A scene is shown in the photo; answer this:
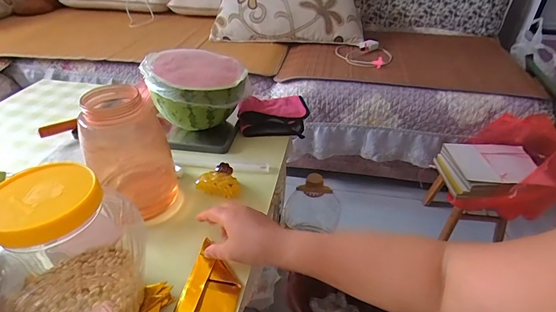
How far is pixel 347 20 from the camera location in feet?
4.605

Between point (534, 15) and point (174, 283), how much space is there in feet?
5.804

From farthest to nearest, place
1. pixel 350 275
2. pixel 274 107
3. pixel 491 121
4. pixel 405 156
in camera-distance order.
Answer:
pixel 405 156 > pixel 491 121 > pixel 274 107 > pixel 350 275

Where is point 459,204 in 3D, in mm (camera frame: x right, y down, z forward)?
(517, 138, 975)

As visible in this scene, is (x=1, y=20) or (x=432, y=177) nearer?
(x=432, y=177)

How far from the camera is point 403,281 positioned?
1.292ft

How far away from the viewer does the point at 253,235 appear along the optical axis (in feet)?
1.394

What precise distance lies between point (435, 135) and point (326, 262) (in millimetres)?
874

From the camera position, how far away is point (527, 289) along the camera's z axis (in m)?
0.276

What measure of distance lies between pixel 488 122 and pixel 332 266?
926mm

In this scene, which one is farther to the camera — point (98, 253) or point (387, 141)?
point (387, 141)

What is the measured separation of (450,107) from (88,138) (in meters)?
1.022

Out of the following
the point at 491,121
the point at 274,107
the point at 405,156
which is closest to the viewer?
the point at 274,107

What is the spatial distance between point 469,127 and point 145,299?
1061 mm

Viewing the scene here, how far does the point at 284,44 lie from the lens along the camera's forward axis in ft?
4.615

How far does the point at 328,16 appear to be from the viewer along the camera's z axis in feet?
4.556

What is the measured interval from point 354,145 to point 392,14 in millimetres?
734

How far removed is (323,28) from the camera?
53.24 inches

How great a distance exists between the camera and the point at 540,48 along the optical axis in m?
1.417

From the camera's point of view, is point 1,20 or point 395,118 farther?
point 1,20

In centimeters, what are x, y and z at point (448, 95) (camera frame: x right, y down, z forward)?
(53.8, -19.1, 107.8)

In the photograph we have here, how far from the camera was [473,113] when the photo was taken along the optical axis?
3.538 ft

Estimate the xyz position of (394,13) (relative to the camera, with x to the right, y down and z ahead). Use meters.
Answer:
(0.527, -0.645, 1.543)
